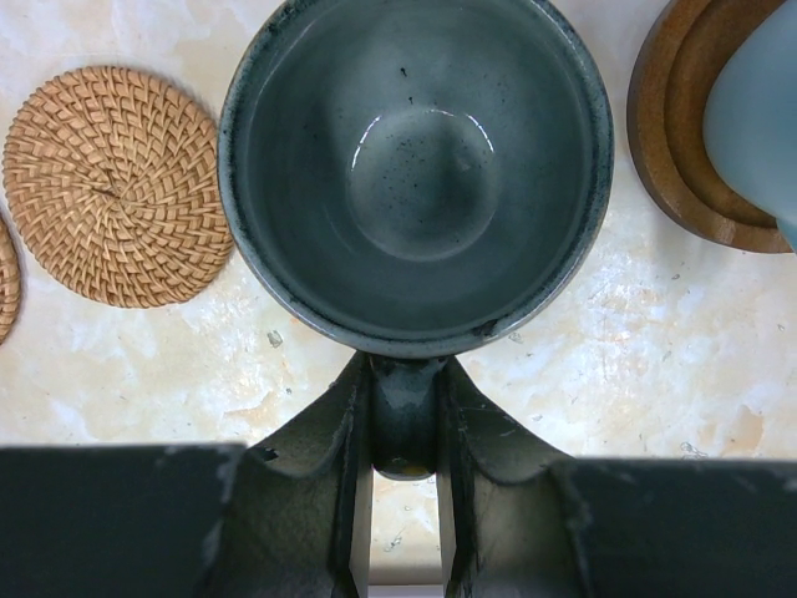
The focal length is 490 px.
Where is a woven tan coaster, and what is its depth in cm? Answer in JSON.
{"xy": [116, 187], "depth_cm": 19.6}
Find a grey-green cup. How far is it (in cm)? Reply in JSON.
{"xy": [417, 163], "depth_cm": 12.5}
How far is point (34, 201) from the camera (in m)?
0.201
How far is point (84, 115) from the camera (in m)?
0.191
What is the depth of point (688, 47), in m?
0.164
